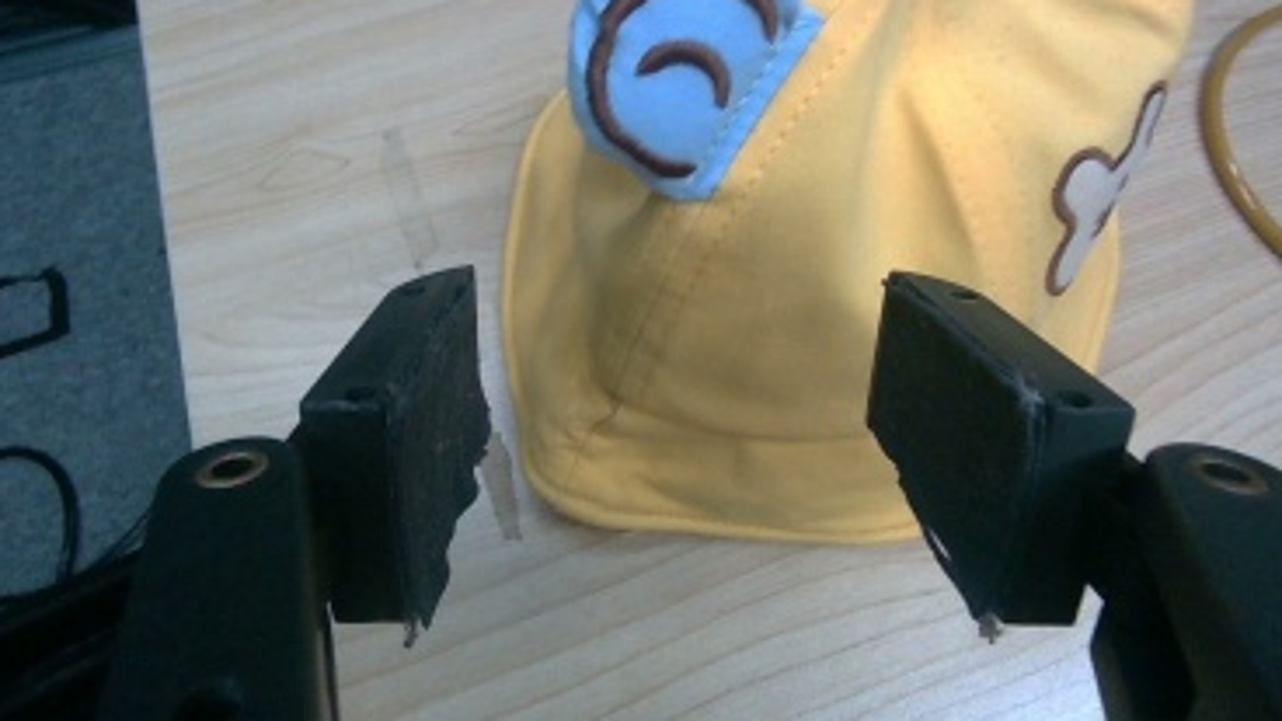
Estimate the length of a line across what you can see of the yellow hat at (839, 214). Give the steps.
Physical size ≈ 16.7 cm
Edge pixels: (513, 214), (1109, 214)
Size in the image = 1109 − 513 = 596 px
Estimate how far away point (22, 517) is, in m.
0.819
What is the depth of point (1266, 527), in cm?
6.1
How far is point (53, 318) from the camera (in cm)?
92.3
